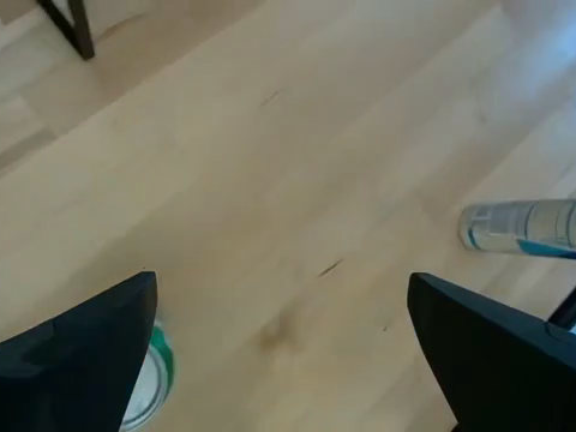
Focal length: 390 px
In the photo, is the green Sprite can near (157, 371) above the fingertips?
No
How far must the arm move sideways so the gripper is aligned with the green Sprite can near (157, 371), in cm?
Left 6.0 centimeters
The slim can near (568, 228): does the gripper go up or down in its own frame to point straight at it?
Down
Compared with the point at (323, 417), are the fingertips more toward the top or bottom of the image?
Top
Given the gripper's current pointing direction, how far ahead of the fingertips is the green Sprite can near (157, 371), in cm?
Roughly 8.2 centimeters
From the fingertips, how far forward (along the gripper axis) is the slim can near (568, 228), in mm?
Roughly 197 millimeters
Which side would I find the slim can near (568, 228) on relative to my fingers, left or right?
Right
